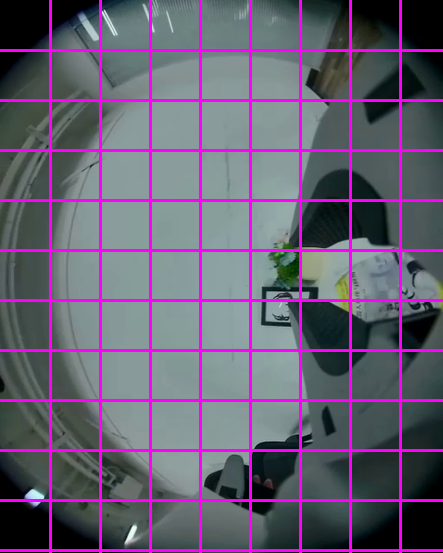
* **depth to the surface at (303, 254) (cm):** 38.9
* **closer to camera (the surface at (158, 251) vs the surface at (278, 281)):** surface at (278, 281)
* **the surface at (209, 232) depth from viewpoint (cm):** 51.0
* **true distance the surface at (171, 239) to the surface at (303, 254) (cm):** 50.8
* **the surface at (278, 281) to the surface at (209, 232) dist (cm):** 32.4
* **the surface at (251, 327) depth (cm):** 49.4
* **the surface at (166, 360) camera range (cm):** 52.4
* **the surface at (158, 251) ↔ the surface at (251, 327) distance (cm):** 50.1
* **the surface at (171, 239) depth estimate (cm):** 52.4
